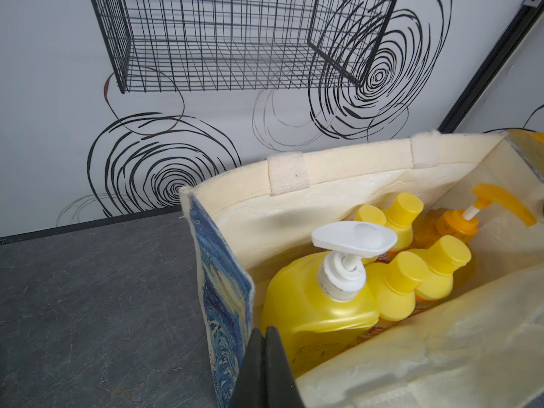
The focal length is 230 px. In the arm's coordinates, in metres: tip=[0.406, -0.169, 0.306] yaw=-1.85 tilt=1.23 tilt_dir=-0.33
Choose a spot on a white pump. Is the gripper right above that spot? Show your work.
White pump: pixel (355, 240)
Going straight down, the gripper lands at: (238, 406)
Gap right in the image ≈ 0.062 m
Gap up in the image ≈ 0.057 m
Image right, in the arm's axes = (cos(yaw), sin(yaw)) = (cos(-1.85), sin(-1.85)) = (-0.276, -0.961)
Image up, in the arm's axes = (-sin(yaw), cos(yaw)) = (0.961, -0.276)
Move = gap right × image right + gap up × image up = 0.062 × (-0.276, -0.961) + 0.057 × (0.961, -0.276) = (0.038, -0.075) m
Goal = tip + move = (0.406, -0.169) + (0.038, -0.075) = (0.444, -0.244) m
Distance to move = √(0.038² + (-0.075)²) = 0.084 m
Lined up (within 0.02 m)? 0.084 ≥ 0.02, so no
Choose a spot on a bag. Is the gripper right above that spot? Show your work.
Bag: pixel (482, 352)
Going straight down, the gripper lands at: (238, 406)
Gap right in the image ≈ 0.177 m
Gap up in the image ≈ 0.013 m
Image right, in the arm's axes = (cos(yaw), sin(yaw)) = (cos(-1.85), sin(-1.85)) = (-0.276, -0.961)
Image up, in the arm's axes = (-sin(yaw), cos(yaw)) = (0.961, -0.276)
Move = gap right × image right + gap up × image up = 0.177 × (-0.276, -0.961) + 0.013 × (0.961, -0.276) = (-0.036, -0.174) m
Goal = tip + move = (0.406, -0.169) + (-0.036, -0.174) = (0.370, -0.343) m
Distance to move = √((-0.036)² + (-0.174)²) = 0.178 m
Lined up (within 0.02 m)? 0.178 ≥ 0.02, so no
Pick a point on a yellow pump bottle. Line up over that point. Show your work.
Yellow pump bottle: pixel (443, 221)
Going straight down, the gripper lands at: (238, 406)
Gap right in the image ≈ 0.218 m
Gap up in the image ≈ 0.137 m
Image right, in the arm's axes = (cos(yaw), sin(yaw)) = (cos(-1.85), sin(-1.85)) = (-0.276, -0.961)
Image up, in the arm's axes = (-sin(yaw), cos(yaw)) = (0.961, -0.276)
Move = gap right × image right + gap up × image up = 0.218 × (-0.276, -0.961) + 0.137 × (0.961, -0.276) = (0.071, -0.247) m
Goal = tip + move = (0.406, -0.169) + (0.071, -0.247) = (0.477, -0.416) m
Distance to move = √(0.071² + (-0.247)²) = 0.257 m
Lined up already (within 0.02 m)? 0.257 ≥ 0.02, so no
